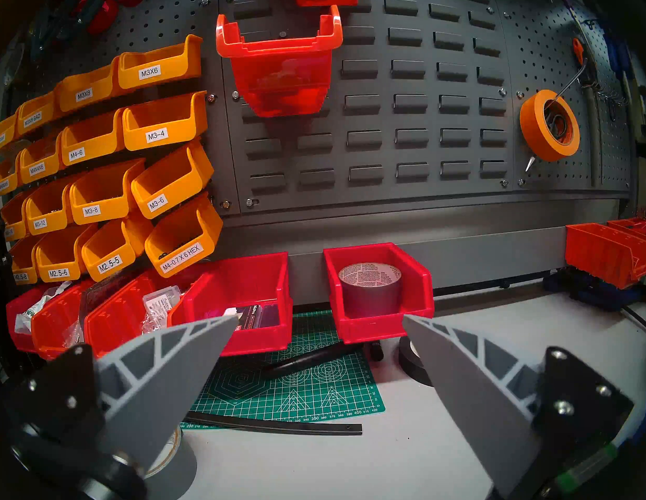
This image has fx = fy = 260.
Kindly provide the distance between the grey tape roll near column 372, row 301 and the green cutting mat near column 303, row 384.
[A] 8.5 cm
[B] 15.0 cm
B
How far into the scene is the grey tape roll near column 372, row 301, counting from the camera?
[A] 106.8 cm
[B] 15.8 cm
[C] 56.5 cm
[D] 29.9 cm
D
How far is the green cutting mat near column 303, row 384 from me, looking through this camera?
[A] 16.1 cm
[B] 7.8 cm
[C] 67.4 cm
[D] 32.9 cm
D
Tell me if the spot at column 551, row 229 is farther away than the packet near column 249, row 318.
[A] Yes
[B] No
A
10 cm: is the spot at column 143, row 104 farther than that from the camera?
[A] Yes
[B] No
A
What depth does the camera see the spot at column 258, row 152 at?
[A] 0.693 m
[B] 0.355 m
B
